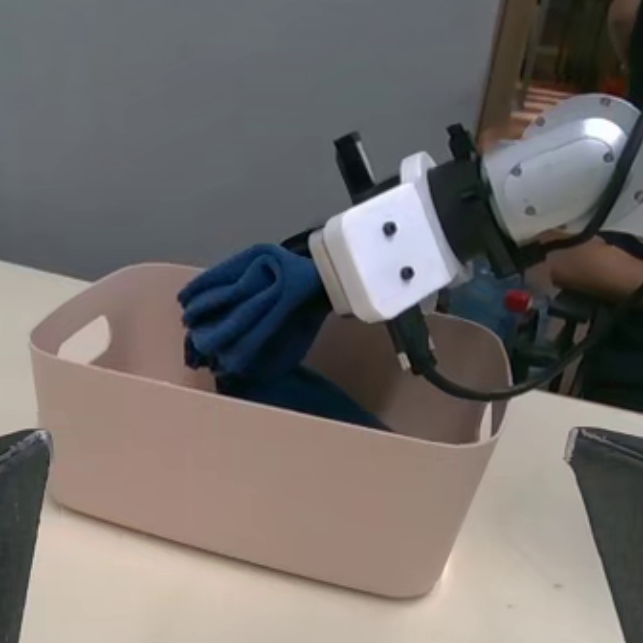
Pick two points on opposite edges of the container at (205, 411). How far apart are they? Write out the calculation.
Physical size ≈ 20.9 cm
Endpoints: (34, 359), (473, 494)
Apparent size = √((473 - 34)² + (494 - 359)²) = 459 px
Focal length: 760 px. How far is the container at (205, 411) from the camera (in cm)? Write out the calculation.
Distance = focal length · physical size / apparent size = 760 · 20.9 / 459 = 34.6 cm
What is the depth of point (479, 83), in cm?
63.5
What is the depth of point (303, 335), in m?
0.39
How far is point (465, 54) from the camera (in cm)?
63.0
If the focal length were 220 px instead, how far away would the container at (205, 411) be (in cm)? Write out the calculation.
Distance = focal length · physical size / apparent size = 220 · 20.9 / 459 = 10.0 cm
